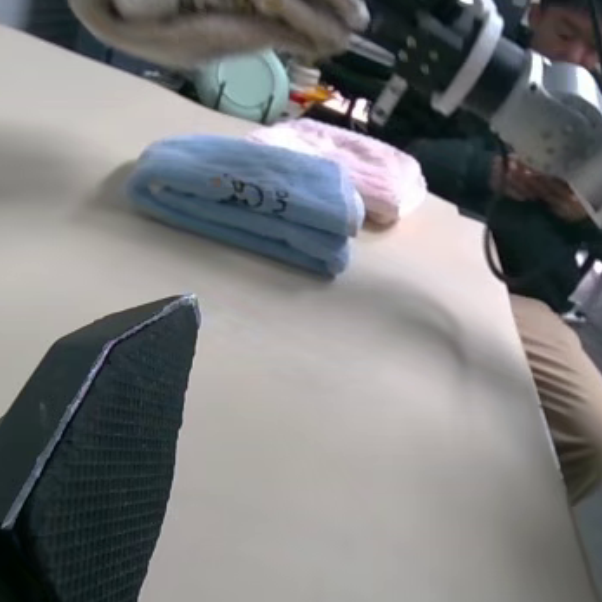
Judging from the image, the light blue towel at pixel <287, 205> is about 15.6 centimetres long.
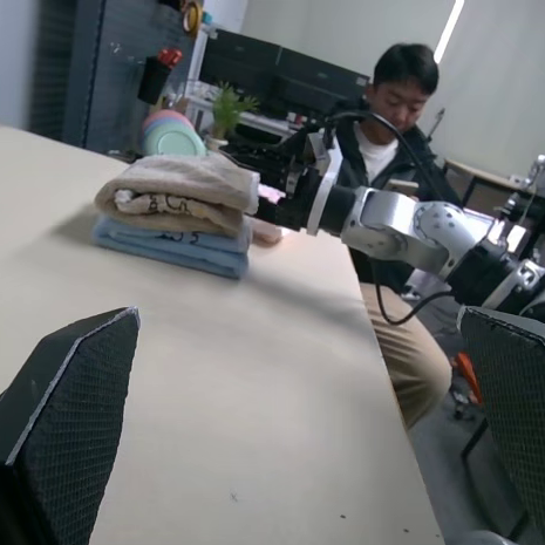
Judging from the image, the towel at pixel <179, 193> is about 14.7 centimetres long.
